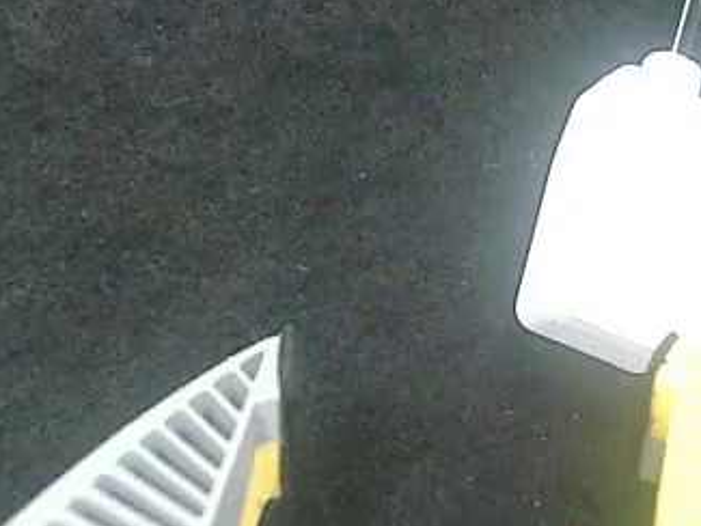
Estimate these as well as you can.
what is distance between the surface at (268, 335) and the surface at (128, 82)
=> About 48 millimeters
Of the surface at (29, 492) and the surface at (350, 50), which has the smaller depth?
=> The surface at (29, 492)
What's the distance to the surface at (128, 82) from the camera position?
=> About 163 millimeters
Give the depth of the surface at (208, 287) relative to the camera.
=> About 160 millimeters
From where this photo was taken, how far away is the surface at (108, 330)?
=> About 154 millimeters
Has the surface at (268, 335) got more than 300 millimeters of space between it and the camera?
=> No
